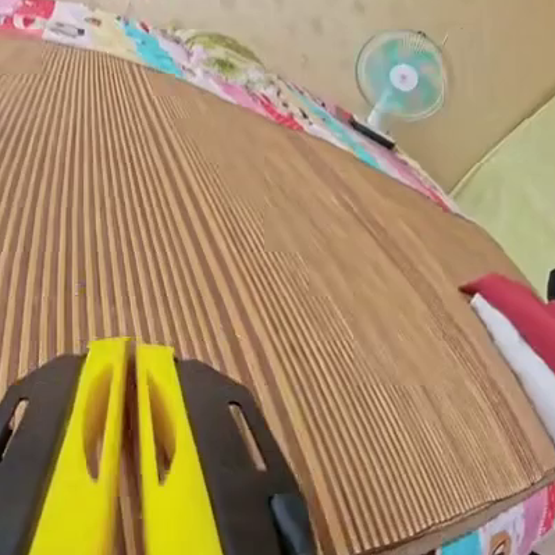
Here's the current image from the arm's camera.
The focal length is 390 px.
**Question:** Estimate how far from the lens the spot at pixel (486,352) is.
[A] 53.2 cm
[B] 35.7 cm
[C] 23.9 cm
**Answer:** A

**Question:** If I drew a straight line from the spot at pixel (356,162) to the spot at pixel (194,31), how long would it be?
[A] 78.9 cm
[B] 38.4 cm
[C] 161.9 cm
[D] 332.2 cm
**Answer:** A

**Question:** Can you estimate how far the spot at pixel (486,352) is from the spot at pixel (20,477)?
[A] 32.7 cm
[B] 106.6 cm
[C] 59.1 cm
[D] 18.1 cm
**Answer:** C

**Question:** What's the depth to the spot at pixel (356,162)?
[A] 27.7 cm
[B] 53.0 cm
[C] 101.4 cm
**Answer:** C

